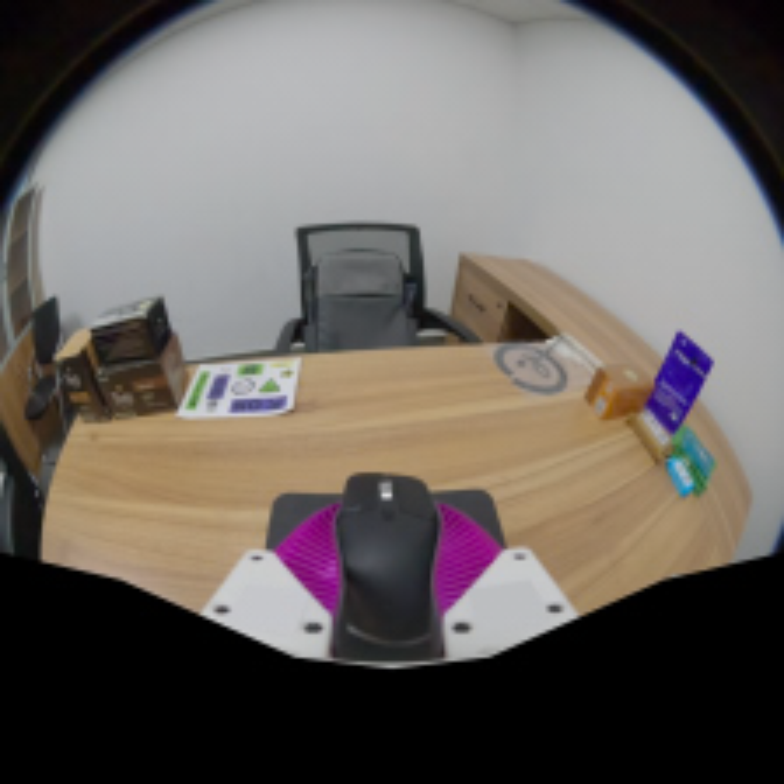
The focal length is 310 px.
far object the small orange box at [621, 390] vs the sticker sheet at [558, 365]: The sticker sheet.
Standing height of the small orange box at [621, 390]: 8 cm.
